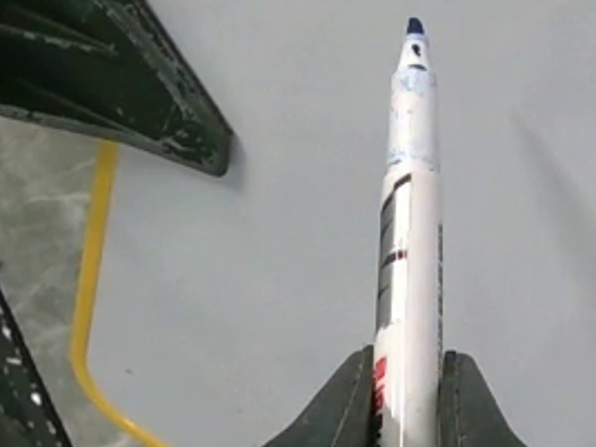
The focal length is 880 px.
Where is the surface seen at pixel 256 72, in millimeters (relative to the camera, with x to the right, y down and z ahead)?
(-9, -36, 218)

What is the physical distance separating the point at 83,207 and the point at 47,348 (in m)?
0.070

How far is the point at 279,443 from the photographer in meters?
0.107

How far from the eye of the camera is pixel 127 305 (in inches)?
11.42

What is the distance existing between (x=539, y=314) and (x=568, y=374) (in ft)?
0.057

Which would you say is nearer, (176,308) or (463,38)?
(463,38)

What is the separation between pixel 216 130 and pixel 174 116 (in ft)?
0.036

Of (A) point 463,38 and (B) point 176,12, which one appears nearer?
(A) point 463,38

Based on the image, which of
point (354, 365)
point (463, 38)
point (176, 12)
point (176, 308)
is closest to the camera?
point (354, 365)

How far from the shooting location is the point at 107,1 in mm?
218

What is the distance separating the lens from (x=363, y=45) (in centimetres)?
19.8

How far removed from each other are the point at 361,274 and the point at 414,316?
0.349ft

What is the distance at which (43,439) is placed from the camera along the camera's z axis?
1.349 ft

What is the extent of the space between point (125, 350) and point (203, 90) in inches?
4.39

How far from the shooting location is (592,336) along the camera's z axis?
197mm

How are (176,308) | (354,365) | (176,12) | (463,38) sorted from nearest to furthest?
(354,365), (463,38), (176,12), (176,308)

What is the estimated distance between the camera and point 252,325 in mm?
263

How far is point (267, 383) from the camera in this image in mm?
271

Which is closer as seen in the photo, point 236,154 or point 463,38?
point 463,38

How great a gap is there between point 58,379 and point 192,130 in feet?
0.752

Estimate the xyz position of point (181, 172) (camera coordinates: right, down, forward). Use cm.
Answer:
(-3.1, -1.4, 24.9)

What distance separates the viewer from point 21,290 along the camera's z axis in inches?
17.48

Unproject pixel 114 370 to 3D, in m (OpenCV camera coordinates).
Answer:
(-0.062, 0.051, 0.310)
